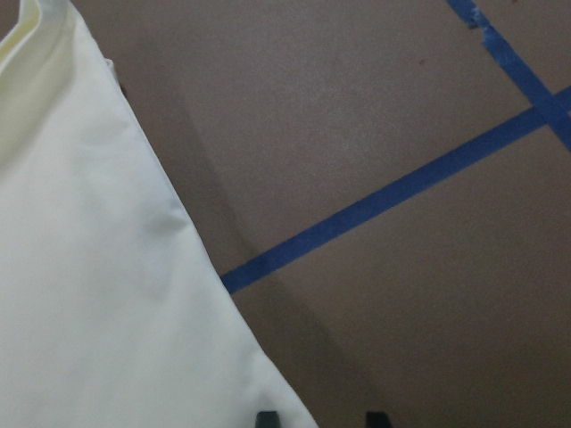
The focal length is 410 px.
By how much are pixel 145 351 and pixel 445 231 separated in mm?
139

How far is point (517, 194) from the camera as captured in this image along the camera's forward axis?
0.585 ft

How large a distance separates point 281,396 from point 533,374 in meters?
0.098

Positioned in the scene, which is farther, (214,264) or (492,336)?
(214,264)

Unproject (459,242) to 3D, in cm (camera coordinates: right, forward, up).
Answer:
(7.4, 17.7, -1.3)

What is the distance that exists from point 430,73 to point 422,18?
33 millimetres

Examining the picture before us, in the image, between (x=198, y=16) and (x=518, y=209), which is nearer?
(x=518, y=209)

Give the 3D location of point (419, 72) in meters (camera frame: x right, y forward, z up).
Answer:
(0.065, 0.202, 0.069)

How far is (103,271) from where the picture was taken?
0.187m

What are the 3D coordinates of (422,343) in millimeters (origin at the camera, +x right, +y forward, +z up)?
(56, 169, -54)

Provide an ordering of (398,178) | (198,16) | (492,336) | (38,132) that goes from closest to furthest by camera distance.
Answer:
1. (492,336)
2. (398,178)
3. (38,132)
4. (198,16)

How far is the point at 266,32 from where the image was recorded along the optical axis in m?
0.225

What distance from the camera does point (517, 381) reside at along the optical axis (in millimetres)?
159

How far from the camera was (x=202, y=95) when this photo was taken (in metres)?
0.221

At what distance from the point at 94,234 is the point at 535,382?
0.642 feet

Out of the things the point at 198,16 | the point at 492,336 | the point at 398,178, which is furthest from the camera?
the point at 198,16

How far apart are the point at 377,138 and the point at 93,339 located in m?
0.159

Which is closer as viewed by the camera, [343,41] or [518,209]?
[518,209]

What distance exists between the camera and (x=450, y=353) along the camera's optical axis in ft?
0.545

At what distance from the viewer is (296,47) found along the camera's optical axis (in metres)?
0.219

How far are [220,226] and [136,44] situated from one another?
4.92 inches

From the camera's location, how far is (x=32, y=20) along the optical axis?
202mm

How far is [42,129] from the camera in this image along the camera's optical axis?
0.692 ft
